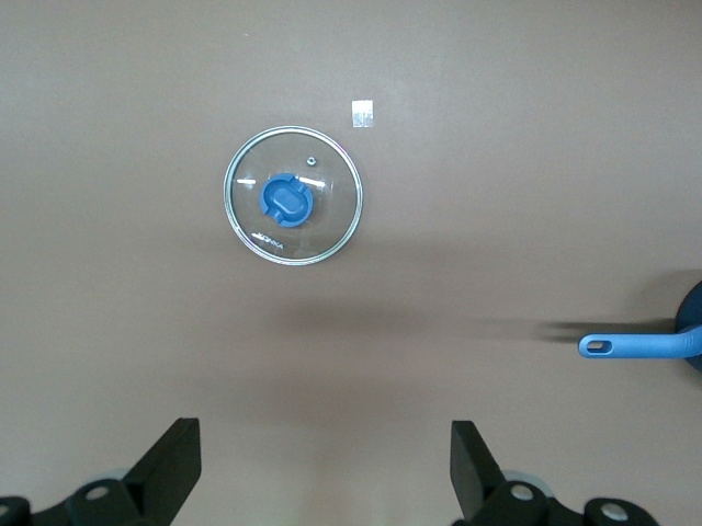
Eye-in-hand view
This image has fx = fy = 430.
If I want the fingers aimed exactly at the blue knob at (286, 196), how do I shift them without going forward? In cm, please.

Pointing the fingers straight at the blue knob at (286, 196) calls for a shift of 6.7 centimetres left and 11.4 centimetres up.

Along the line the hand is pointing, how far ahead of the fingertips does the blue knob at (286, 196) lie? In cm, please.

Depth-wise, along the approach, the blue knob at (286, 196) lies in front of the fingers by 32.9 centimetres.

